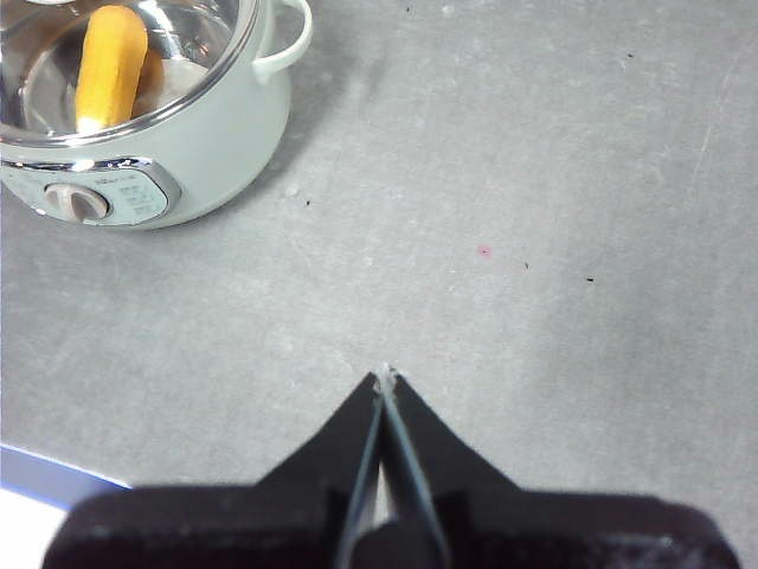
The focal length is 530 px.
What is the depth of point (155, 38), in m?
0.483
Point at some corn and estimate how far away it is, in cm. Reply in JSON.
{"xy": [114, 50], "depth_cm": 41.3}
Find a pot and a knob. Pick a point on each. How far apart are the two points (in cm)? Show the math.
Pot: pixel (164, 166), depth ≈ 36.7 cm
Knob: pixel (77, 202), depth ≈ 36.7 cm
Offset in the image plane ≈ 6.4 cm
Depth offset = 36.7 − 36.7 = 0.0 cm
Total distance = √(offset in the image plane² + depth offset²) = √(6.4² + 0.0²) = 6.4 cm
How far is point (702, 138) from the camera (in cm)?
49.4
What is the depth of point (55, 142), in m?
0.333
